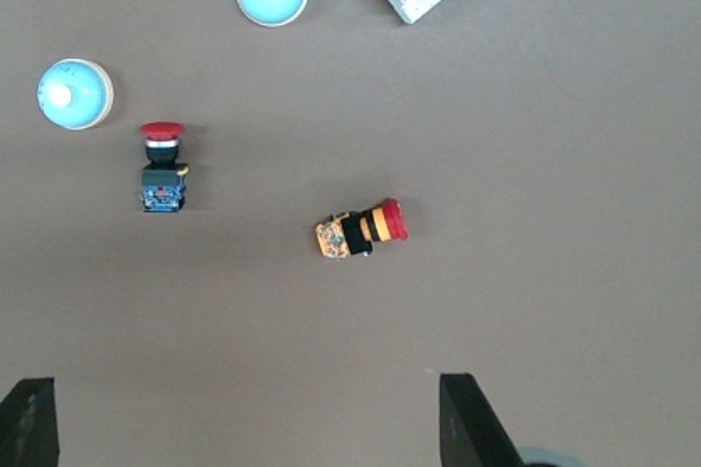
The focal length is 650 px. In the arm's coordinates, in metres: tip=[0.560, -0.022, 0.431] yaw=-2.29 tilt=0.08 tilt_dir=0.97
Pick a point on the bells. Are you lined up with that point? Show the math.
Bells: at (71, 95)
Going straight down, the gripper lands at: (312, 154)
Offset right in the picture ≈ -0.204 m
Offset up in the picture ≈ 0.057 m
Picture right, in the arm's axes = (cos(yaw), sin(yaw)) = (cos(-2.29), sin(-2.29)) = (-0.659, -0.752)
Picture up, in the arm's axes = (-sin(yaw), cos(yaw)) = (0.752, -0.659)
Move = offset right × picture right + offset up × picture up = -0.204 × (-0.659, -0.752) + 0.057 × (0.752, -0.659) = (0.177, 0.116) m
Target = tip + move = (0.560, -0.022) + (0.177, 0.116) = (0.737, 0.094) m
Distance to move = √(0.177² + 0.116²) = 0.212 m
Lined up (within 0.02 m)? 0.212 ≥ 0.02, so no
